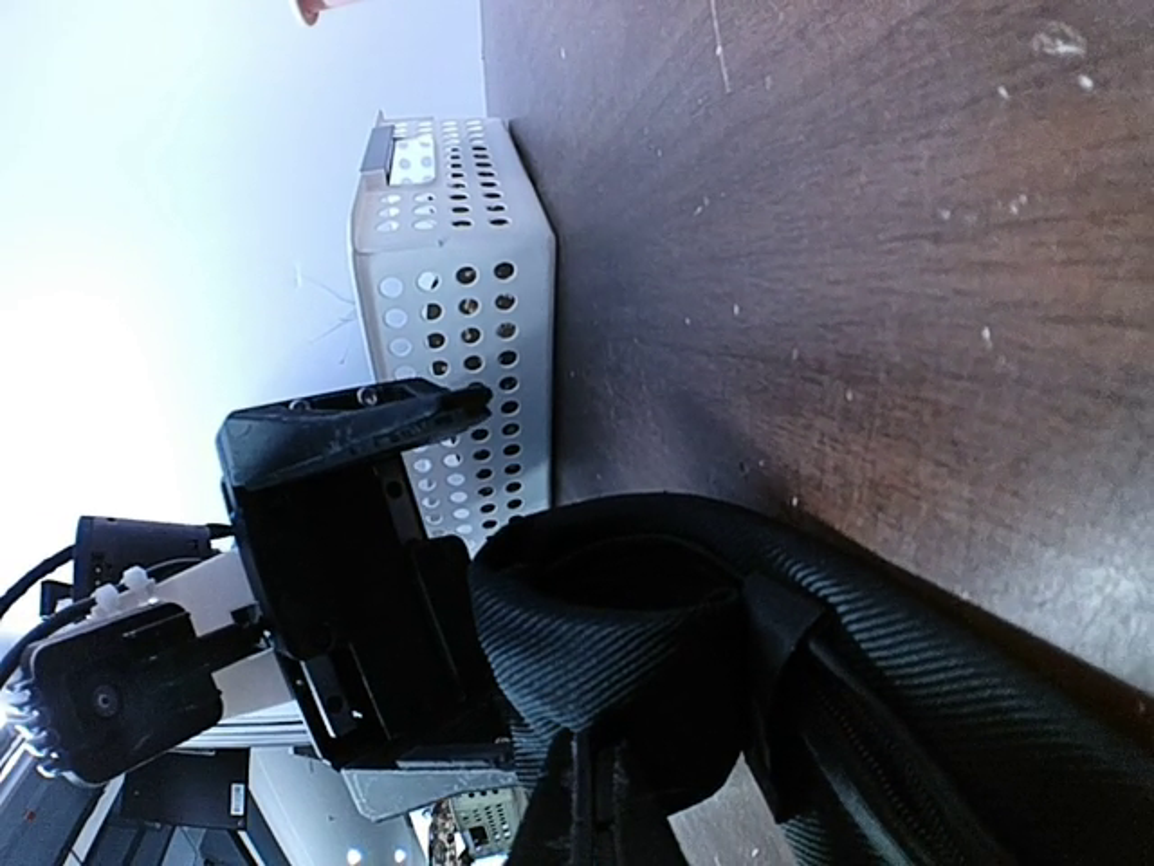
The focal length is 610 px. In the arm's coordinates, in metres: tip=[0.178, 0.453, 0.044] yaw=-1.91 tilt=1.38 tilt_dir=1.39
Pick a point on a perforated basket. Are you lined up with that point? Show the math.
Perforated basket: at (455, 244)
Where the gripper would land if lowered vertically: (776, 714)
Offset right in the image ~ -0.189 m
Offset up in the image ~ 0.036 m
Image right, in the arm's axes = (cos(yaw), sin(yaw)) = (cos(-1.91), sin(-1.91)) = (-0.333, -0.943)
Image up, in the arm's axes = (-sin(yaw), cos(yaw)) = (0.943, -0.333)
Move = offset right * image right + offset up * image up = -0.189 * (-0.333, -0.943) + 0.036 * (0.943, -0.333) = (0.097, 0.166) m
Goal = tip + move = (0.178, 0.453) + (0.097, 0.166) = (0.275, 0.619) m
Distance to move = sqrt(0.097**2 + 0.166**2) = 0.192 m
Lined up (within 0.02 m)? 0.192 >= 0.02, so no
